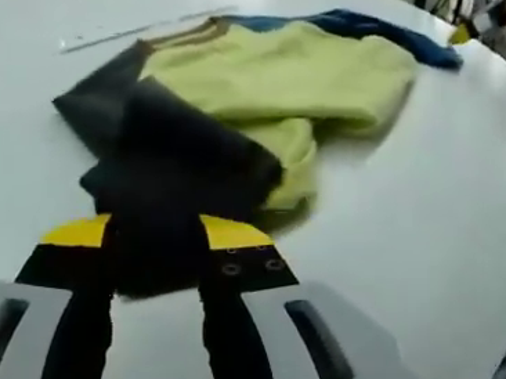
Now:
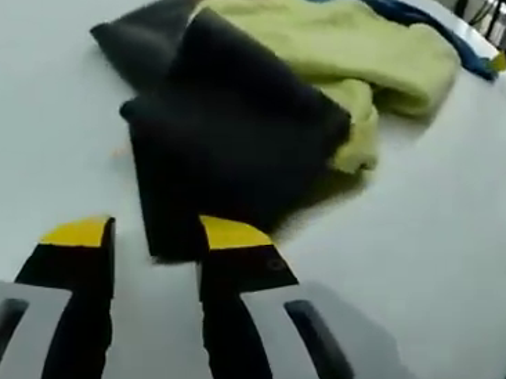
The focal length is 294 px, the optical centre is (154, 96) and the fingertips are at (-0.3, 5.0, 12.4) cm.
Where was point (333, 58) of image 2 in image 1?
[274, 99]
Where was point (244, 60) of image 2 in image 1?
[178, 125]
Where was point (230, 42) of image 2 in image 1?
[161, 110]
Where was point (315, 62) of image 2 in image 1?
[255, 107]
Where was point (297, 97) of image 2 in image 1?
[224, 155]
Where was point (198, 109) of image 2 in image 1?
[139, 177]
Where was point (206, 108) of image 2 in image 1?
[146, 175]
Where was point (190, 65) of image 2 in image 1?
[131, 138]
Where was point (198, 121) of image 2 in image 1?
[146, 187]
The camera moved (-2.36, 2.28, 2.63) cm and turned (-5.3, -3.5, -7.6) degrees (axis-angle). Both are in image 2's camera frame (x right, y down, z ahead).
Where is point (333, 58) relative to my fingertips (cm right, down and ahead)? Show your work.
Match in image 1: (274, 99)
Lens distortion: too large to triangulate
Depth by eye ≈ 18.1 cm
Right of the camera ≈ 12.9 cm
Down from the camera ≈ -2.7 cm
Offset = (right, down, depth) - fingertips = (12.9, -2.7, 18.1) - (-0.3, 5.0, 12.4) = (13.2, -7.7, 5.7) cm
Between the fingers? no
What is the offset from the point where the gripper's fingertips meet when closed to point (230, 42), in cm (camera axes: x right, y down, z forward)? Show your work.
Match in image 1: (161, 110)
Lens distortion: small
Without the rotation = (161, 110) rotated by (5.3, 3.5, 7.6) degrees = (179, 85)
Parallax in x = 179 - 230 = -51 px
Pixels from centre = 179 - 154 = 25 px
Depth = (focal length * move right - pixels from centre * move ahead) / parallax = (294 * (-2.36) - 25 * 2.63) / (-51) = (-693.84 - 65.75) / (-51) = -759.59 / (-51) = 14.9 cm
Right of the camera ≈ 4.0 cm
Down from the camera ≈ -2.8 cm
Offset = (right, down, depth) - fingertips = (4.0, -2.8, 14.9) - (-0.3, 5.0, 12.4) = (4.3, -7.8, 2.5) cm
Between the fingers? no
